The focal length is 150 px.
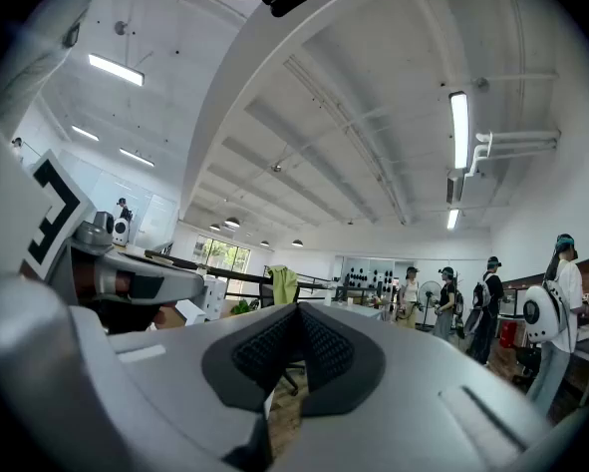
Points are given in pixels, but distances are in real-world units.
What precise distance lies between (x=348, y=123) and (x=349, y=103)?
275mm

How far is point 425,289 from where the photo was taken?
327.2 centimetres

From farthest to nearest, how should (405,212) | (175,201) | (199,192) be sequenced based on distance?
(199,192) > (175,201) > (405,212)

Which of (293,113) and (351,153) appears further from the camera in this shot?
(351,153)

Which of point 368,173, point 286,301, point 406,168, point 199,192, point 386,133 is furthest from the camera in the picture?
point 199,192

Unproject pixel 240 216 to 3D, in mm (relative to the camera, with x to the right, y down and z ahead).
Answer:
(-2325, -849, 6274)

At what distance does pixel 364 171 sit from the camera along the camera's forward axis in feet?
9.76

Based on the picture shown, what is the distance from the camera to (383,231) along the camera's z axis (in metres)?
4.78

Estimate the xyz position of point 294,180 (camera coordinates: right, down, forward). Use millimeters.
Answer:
(-8, -1595, 4127)

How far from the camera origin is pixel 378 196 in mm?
3732

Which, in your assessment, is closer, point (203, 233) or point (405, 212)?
point (405, 212)

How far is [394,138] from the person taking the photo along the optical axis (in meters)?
1.87

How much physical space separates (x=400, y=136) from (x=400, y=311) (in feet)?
10.16

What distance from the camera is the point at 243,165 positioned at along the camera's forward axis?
3.77 m

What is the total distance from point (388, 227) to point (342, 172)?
284.5cm

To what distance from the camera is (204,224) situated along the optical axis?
5.72 m

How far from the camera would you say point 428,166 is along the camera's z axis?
6.799 feet

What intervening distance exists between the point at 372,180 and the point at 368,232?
7.979 ft

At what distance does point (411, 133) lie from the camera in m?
1.65

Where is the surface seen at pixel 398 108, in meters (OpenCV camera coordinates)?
(1.394, -1.724, 1.381)

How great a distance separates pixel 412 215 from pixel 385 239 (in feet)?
4.06

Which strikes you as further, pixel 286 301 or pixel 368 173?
pixel 368 173

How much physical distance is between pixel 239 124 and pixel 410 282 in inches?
178.76
